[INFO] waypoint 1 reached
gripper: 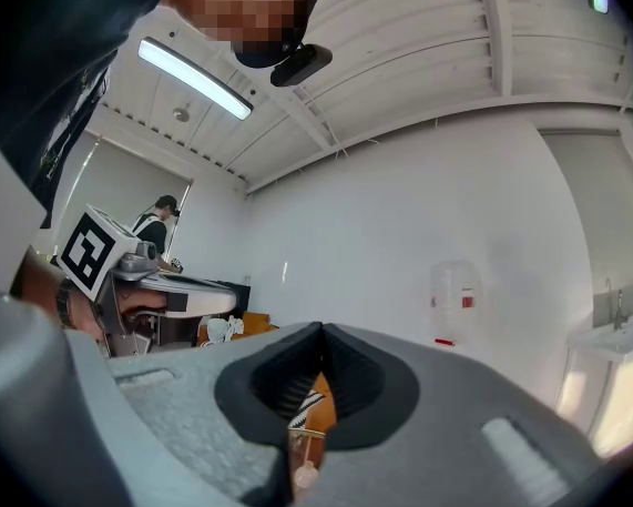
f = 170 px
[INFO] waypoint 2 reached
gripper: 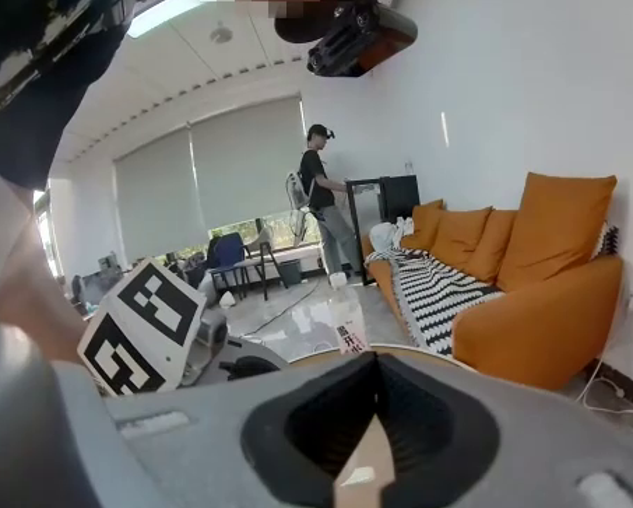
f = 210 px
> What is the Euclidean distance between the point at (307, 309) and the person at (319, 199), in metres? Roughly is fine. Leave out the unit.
1.2
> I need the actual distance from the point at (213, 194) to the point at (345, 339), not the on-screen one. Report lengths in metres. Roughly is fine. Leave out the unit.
3.5
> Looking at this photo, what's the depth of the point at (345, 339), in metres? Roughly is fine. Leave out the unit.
0.4
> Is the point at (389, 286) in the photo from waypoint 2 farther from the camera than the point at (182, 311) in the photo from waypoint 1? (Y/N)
Y.
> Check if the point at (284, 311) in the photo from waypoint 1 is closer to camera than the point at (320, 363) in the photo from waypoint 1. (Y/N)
N.
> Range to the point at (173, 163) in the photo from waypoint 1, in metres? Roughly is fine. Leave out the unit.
2.1
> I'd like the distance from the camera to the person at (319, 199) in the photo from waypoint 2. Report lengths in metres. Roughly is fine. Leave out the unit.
2.3
